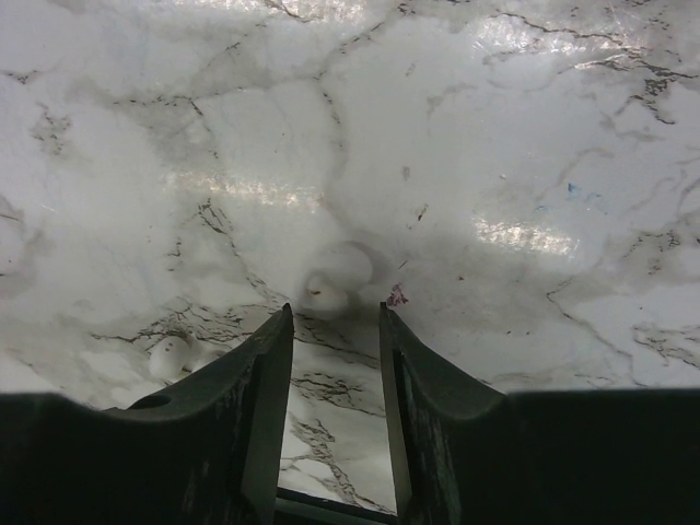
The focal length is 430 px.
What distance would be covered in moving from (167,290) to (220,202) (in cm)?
4.3

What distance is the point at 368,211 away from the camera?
0.140 metres

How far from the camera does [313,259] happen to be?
14.9 cm

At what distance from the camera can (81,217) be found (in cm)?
15.5

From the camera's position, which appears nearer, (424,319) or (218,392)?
(218,392)

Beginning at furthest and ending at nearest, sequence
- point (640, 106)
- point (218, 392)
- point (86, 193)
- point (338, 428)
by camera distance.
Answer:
point (338, 428) → point (86, 193) → point (640, 106) → point (218, 392)

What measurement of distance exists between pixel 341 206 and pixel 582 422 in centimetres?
11.4

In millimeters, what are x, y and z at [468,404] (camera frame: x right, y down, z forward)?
(19, 23, 71)

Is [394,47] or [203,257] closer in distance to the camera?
[394,47]

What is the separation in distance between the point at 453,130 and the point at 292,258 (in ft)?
0.220

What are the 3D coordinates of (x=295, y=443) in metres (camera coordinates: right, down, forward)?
(-0.024, 0.077, 0.183)

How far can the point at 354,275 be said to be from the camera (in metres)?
0.149

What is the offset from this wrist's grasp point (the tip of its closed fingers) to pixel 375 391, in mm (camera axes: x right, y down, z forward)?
(15, 29, 18)

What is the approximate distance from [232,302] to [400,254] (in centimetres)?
6.6

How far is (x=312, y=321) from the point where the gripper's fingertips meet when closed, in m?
0.013

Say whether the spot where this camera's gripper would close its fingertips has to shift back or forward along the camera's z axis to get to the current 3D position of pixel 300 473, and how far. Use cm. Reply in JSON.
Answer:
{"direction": "forward", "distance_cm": 4.1}

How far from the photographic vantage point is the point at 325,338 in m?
0.161

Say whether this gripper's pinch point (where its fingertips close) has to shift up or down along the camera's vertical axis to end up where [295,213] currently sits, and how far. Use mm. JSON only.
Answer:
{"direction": "up", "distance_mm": 37}

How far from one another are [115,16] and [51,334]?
0.129 m

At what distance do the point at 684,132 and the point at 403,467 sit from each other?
117 mm

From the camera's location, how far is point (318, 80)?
0.414 ft

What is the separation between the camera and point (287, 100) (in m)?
0.130

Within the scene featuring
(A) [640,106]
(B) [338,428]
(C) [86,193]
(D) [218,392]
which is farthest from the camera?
(B) [338,428]

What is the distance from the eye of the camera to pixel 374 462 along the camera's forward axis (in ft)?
0.594

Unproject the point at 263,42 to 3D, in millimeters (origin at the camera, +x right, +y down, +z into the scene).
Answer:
(-26, -65, 124)

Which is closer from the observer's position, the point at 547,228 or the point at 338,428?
the point at 547,228

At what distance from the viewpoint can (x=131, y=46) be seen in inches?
5.11
